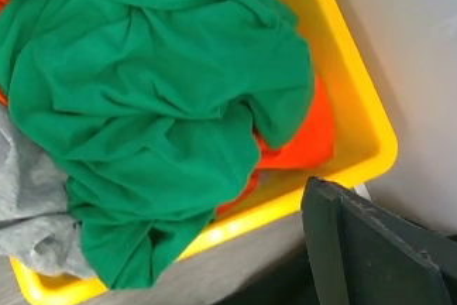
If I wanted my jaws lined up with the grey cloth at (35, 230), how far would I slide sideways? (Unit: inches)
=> For the grey cloth at (35, 230): 2.7 inches left.
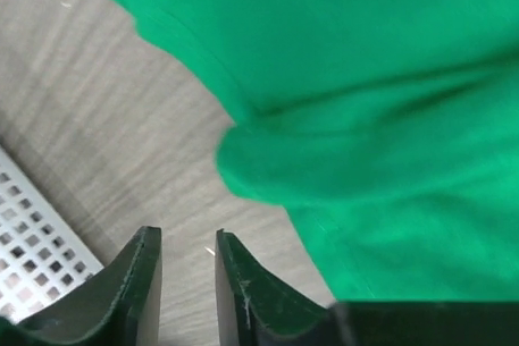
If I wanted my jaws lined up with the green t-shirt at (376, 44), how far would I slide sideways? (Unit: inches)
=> For the green t-shirt at (376, 44): 2.4 inches right.
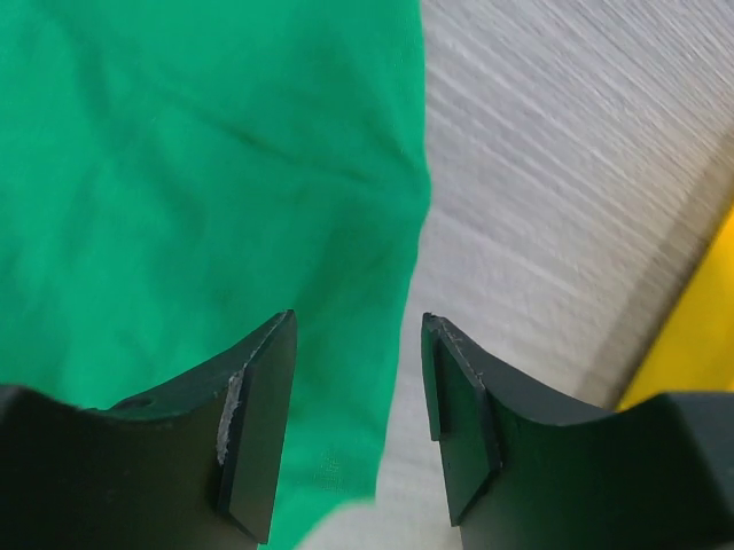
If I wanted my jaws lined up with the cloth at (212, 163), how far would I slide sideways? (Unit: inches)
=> For the cloth at (212, 163): 2.0 inches left.
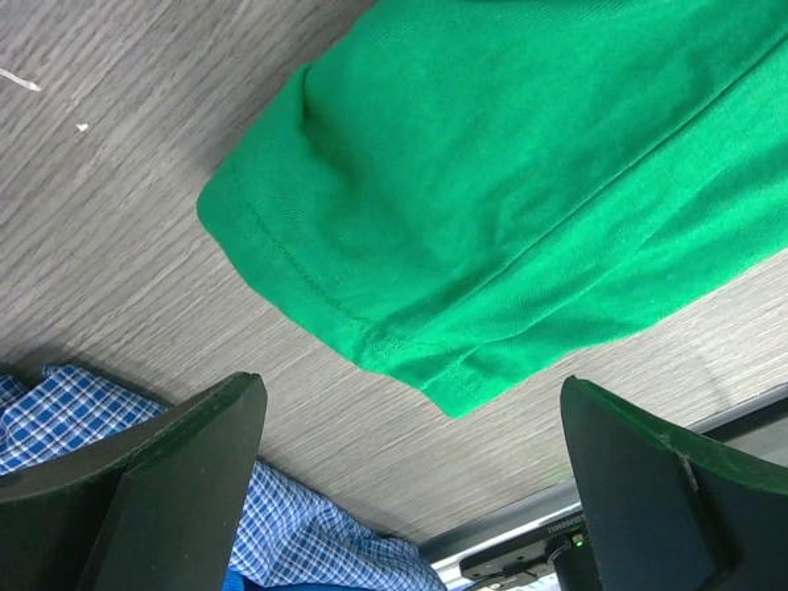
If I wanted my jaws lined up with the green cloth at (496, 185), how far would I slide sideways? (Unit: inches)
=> For the green cloth at (496, 185): 1.0 inches right.
